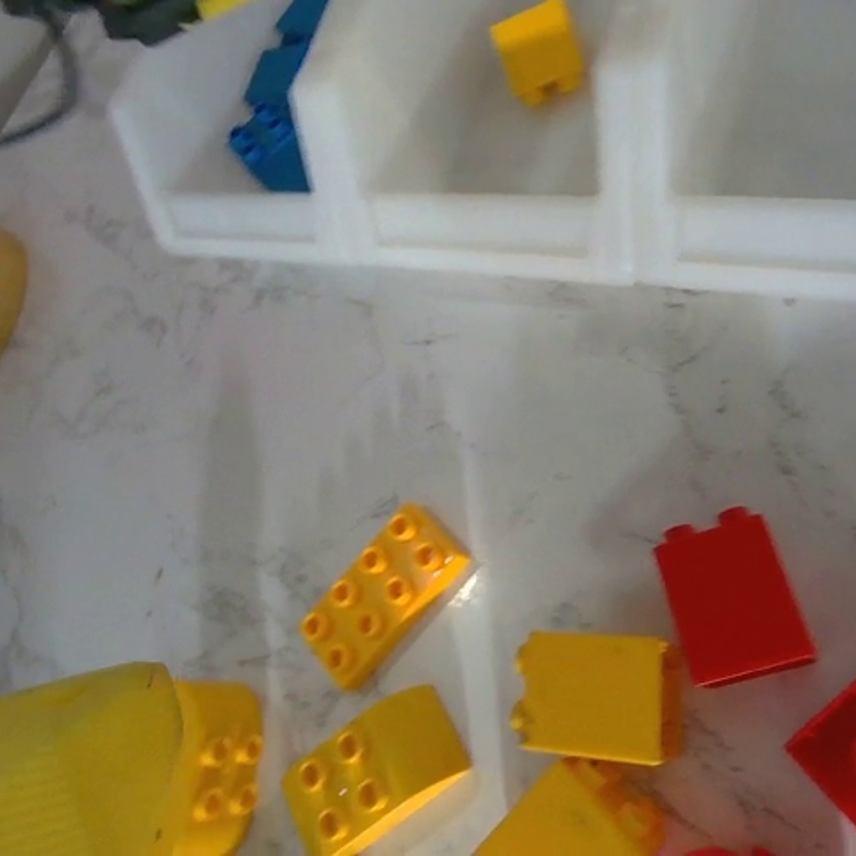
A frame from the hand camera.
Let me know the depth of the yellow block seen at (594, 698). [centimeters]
18.9 cm.
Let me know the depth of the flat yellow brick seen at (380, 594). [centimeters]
25.0 cm.
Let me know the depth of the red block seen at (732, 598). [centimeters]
18.4 cm.
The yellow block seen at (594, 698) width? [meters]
0.032 m.
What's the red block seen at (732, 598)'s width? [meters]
0.031 m.
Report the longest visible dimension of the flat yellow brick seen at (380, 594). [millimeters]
65 mm.
